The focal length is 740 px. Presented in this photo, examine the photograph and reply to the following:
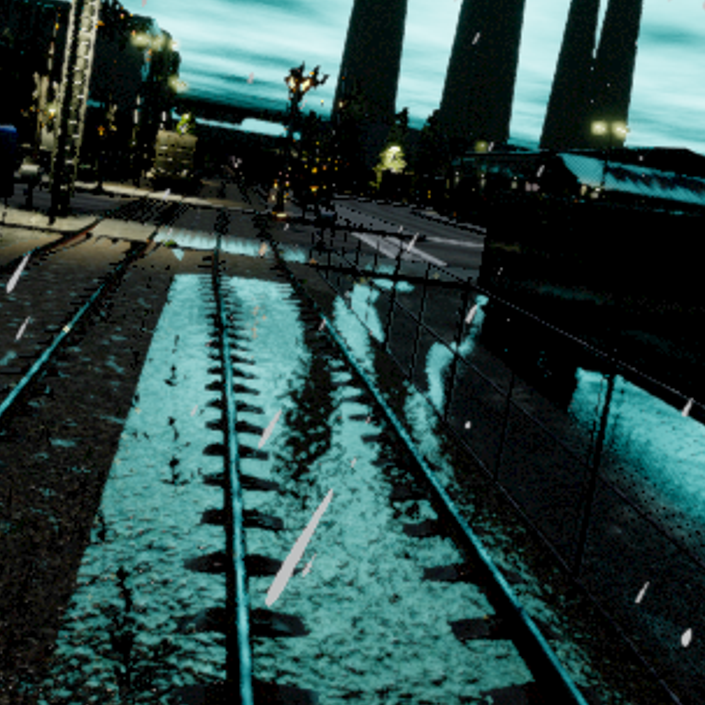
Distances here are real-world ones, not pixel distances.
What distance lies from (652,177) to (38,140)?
50968mm

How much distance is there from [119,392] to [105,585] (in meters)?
4.50

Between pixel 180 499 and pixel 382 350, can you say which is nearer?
pixel 180 499

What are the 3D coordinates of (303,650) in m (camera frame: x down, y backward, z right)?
(1.98, -5.51, -0.32)

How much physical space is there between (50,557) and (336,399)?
5.35 m

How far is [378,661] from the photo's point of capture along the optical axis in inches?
218

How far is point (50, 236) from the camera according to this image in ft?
76.9

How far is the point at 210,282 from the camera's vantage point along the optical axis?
18.5 m

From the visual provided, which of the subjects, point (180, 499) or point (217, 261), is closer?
point (180, 499)

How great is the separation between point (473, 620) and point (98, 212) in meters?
30.8

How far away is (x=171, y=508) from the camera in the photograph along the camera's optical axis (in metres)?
7.22

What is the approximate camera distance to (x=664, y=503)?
409 inches

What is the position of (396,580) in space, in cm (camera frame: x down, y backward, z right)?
(183, -657, 38)

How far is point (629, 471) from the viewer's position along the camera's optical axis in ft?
37.6

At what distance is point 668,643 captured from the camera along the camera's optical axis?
714cm

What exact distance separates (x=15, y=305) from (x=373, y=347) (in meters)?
6.60

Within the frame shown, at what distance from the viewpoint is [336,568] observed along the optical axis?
6586 mm

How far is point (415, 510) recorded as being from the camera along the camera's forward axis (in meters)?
7.87

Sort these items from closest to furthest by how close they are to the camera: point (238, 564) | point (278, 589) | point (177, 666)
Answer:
1. point (278, 589)
2. point (177, 666)
3. point (238, 564)

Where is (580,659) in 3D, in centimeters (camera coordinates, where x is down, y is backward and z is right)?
(221, -588, 170)

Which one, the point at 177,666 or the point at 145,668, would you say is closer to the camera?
the point at 145,668

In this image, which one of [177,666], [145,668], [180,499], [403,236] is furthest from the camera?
[403,236]

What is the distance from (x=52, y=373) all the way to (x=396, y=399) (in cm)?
486
